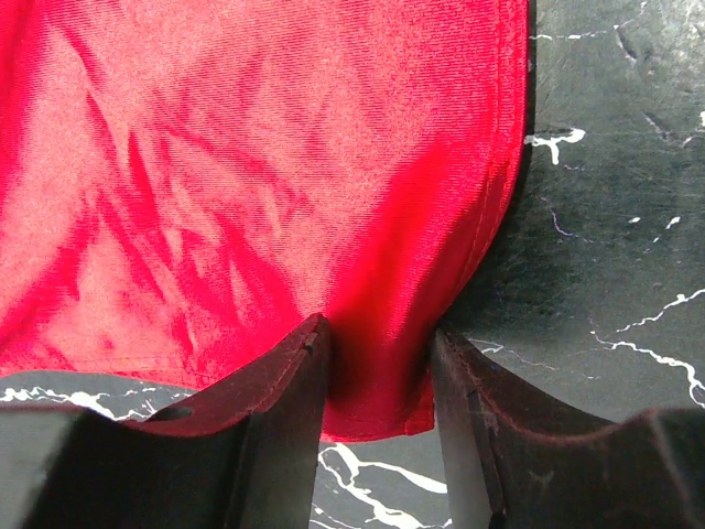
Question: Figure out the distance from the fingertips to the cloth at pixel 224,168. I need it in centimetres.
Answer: 6.8 centimetres

